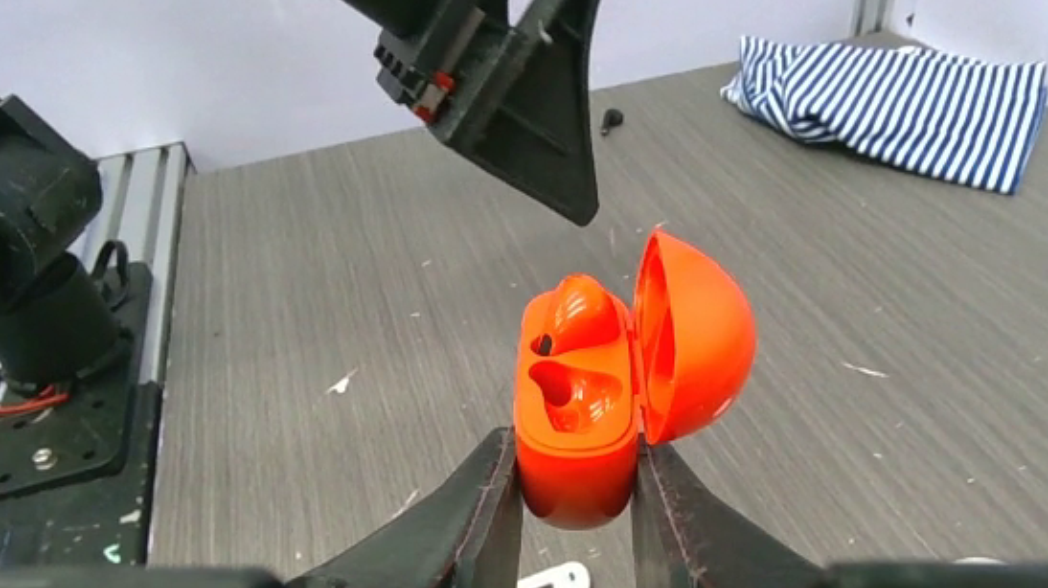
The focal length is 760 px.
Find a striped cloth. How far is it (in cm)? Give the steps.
Pixel: (932, 113)
Endpoints: (722, 91), (1036, 130)
Size in pixels = √((1036 − 722)² + (130 − 91)²) = 316 px
Physical size ≈ 25.4 cm
Distance from the camera = focal length × physical size ÷ size in pixels = 760 × 25.4 ÷ 316 = 61.1 cm
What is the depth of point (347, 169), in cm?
62.4
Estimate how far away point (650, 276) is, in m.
0.136
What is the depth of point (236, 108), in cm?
67.7
